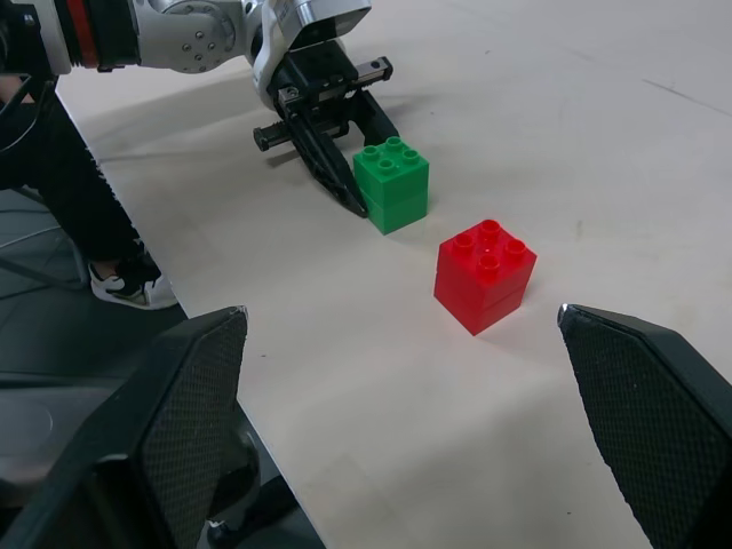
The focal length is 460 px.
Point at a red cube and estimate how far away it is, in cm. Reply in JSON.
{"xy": [486, 275], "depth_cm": 18.8}
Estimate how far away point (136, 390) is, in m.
0.06
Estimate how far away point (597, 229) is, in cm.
24.8
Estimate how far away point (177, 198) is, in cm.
28.7
